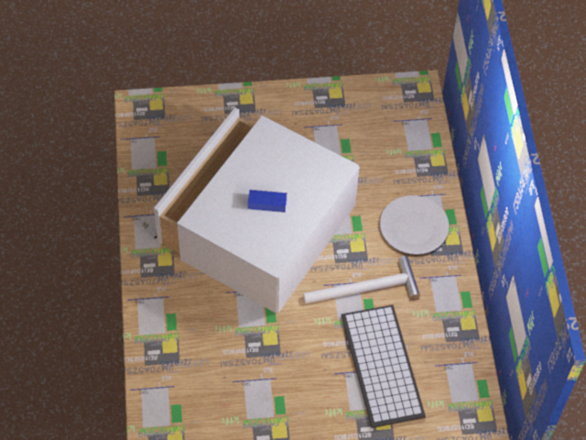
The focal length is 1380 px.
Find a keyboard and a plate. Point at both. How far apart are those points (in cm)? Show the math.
Keyboard: at (383, 366), depth ≈ 326.4 cm
Plate: at (414, 225), depth ≈ 348.8 cm
Difference in the image plane ≈ 34.5 cm
Depth difference = 348.8 − 326.4 = 22.4 cm
Straight-line distance = √(difference in the image plane² + depth difference²) = √(34.5² + 22.4²) = 41.1 cm
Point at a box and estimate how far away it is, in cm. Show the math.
Location: (267, 201)
Edge pixels: (248, 199), (286, 202)
Size in pixels = √((286 − 248)² + (202 − 199)²) = 38 px
Actual size ≈ 8.9 cm
Depth = focal length × actual size ÷ size in pixels = 1380 × 8.9 ÷ 38 = 323.2 cm
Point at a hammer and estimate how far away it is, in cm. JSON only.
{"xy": [371, 285], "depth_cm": 336.9}
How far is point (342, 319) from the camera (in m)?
3.330
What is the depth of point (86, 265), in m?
4.159
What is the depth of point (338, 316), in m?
3.348
